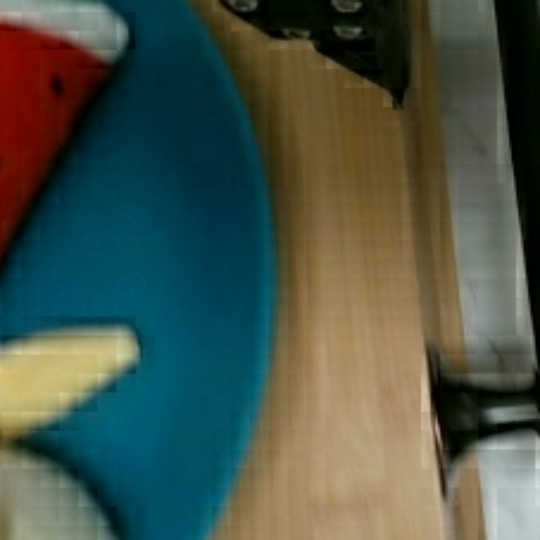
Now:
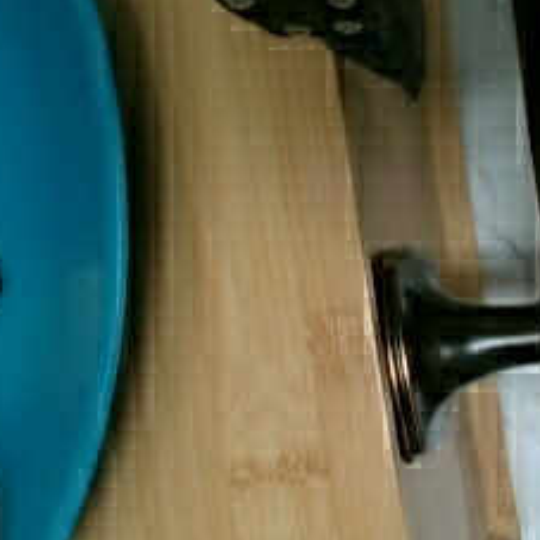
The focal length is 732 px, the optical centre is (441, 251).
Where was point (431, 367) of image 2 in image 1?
[454, 429]
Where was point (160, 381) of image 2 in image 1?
[261, 430]
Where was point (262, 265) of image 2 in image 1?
[349, 345]
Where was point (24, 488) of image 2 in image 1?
[154, 509]
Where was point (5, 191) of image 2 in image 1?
[153, 281]
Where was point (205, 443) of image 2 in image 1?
[293, 479]
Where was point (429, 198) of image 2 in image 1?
[435, 302]
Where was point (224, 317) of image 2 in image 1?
[317, 383]
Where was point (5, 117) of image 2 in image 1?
[160, 227]
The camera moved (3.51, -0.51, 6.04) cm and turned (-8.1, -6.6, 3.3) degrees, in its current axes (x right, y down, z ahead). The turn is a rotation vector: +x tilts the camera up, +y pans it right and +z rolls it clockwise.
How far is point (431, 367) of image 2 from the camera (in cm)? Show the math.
In image 1: (454, 429)
Lens distortion: small
Corrected for the turn = (454, 429) rotated by (8.1, 6.6, -3.3) degrees = (545, 320)
Parallax in x = 545 - 431 = 114 px
Pixels from centre = 545 - 441 = 104 px
Depth = (focal length * move right - pixels from centre * move ahead) / parallax = (732 * 3.51 - 104 * 6.04) / 114 = (2569.32 - 628.16) / 114 = 1941.16 / 114 = 17.0 cm
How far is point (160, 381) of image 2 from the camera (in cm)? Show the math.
In image 1: (261, 430)
Lens distortion: small
Corrected for the turn = (261, 430) rotated by (8.1, 6.6, -3.3) degrees = (359, 328)
Parallax in x = 359 - 160 = 199 px
Pixels from centre = 359 - 441 = -82 px
Depth = (focal length * move right - pixels from centre * move ahead) / parallax = (732 * 3.51 - (-82) * 6.04) / 199 = (2569.32 - (-495.28)) / 199 = 3064.6 / 199 = 15.4 cm
